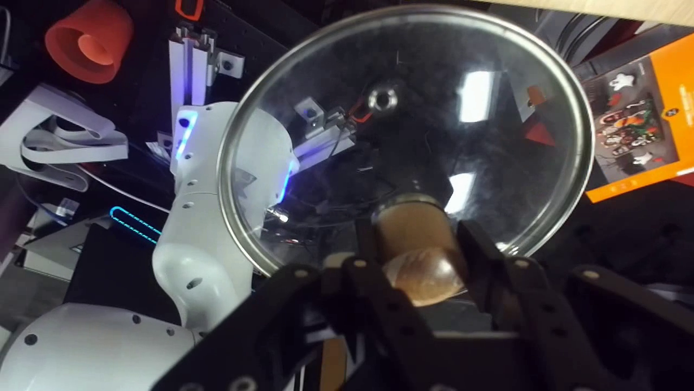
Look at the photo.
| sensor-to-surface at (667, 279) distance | 2235 millimeters |
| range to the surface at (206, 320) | 425 millimeters |
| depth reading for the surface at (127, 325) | 363 millimeters |
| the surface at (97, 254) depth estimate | 633 millimeters |
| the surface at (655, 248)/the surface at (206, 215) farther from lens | the surface at (655, 248) |
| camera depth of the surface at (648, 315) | 101 millimeters |
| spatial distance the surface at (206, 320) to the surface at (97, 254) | 326 millimeters |
